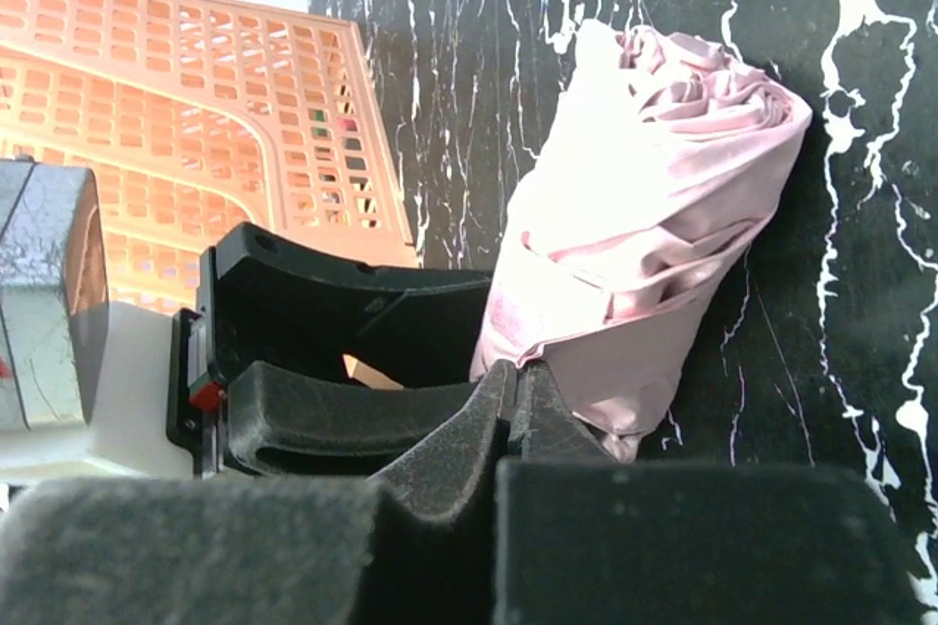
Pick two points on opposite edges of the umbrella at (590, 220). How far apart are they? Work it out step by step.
Physical span ~ 5.9 cm
Opposite edges: (515, 190), (724, 274)
Apparent span = sqrt((724 - 515)**2 + (274 - 190)**2) = 225 px
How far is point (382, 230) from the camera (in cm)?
43.5
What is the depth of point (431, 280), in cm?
20.9
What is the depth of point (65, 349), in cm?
11.5
